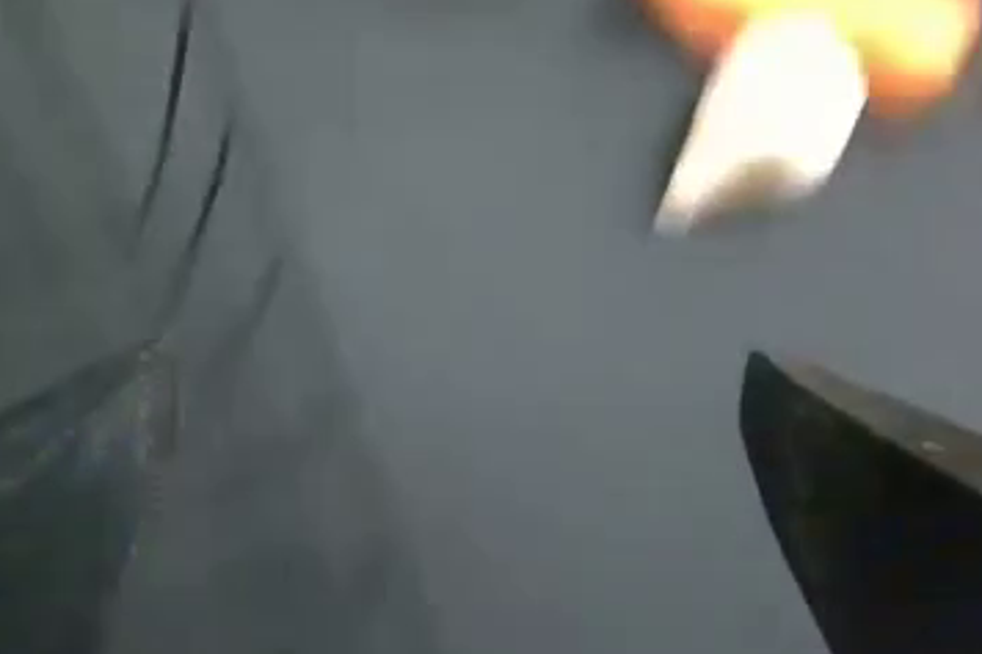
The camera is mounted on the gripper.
Whats the length of the white garlic at (784, 95)
(A) 0.05 metres
(B) 0.07 metres
-> B
need width of the white garlic at (784, 95)
(A) 0.05 metres
(B) 0.08 metres
-> A
What's the depth of the white garlic at (784, 95) in this frame?
(A) 0.57 metres
(B) 0.30 metres
-> B
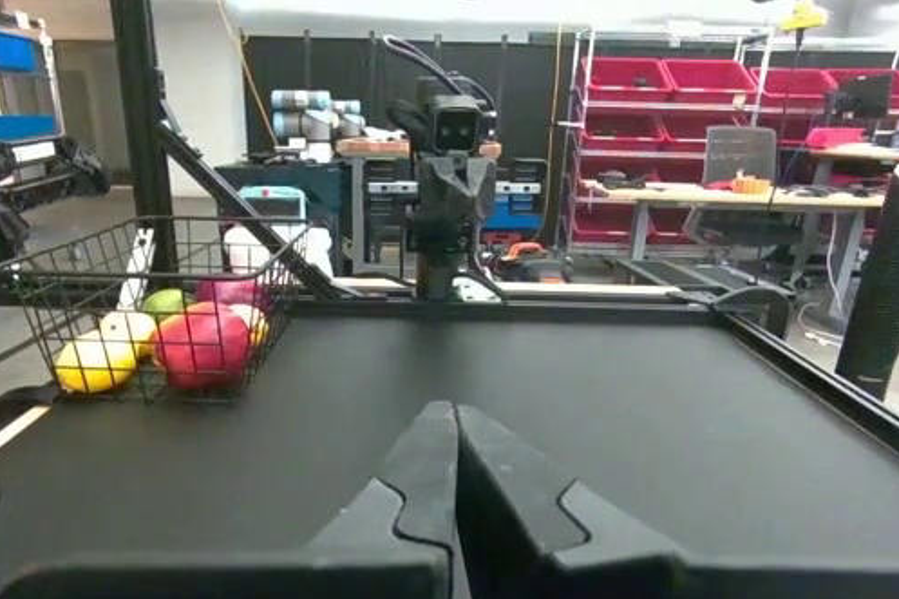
need width of the red fruit at (201, 339)
(A) 0.13 metres
(B) 0.05 metres
(C) 0.08 metres
-> C
What's the depth of the red fruit at (201, 339) in this frame?
(A) 1.05 metres
(B) 0.51 metres
-> B
